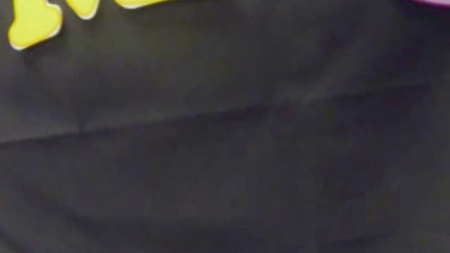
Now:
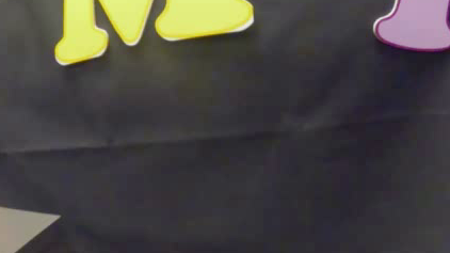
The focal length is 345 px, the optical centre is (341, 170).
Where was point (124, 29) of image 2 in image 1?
[77, 1]
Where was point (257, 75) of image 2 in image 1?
[242, 40]
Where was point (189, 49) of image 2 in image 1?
[156, 17]
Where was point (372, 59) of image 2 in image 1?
[386, 16]
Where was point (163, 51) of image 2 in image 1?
[126, 22]
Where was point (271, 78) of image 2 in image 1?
[259, 43]
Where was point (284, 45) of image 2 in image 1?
[273, 2]
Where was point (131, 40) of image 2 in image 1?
[87, 12]
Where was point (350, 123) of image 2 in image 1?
[359, 93]
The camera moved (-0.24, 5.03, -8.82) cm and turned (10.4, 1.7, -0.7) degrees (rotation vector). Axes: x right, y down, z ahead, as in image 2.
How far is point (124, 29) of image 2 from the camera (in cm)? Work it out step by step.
In image 1: (77, 1)
Lens distortion: too large to triangulate
Estimated depth ≈ 38.9 cm
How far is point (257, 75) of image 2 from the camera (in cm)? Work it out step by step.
In image 1: (242, 40)
Lens distortion: too large to triangulate
Estimated depth ≈ 46.2 cm
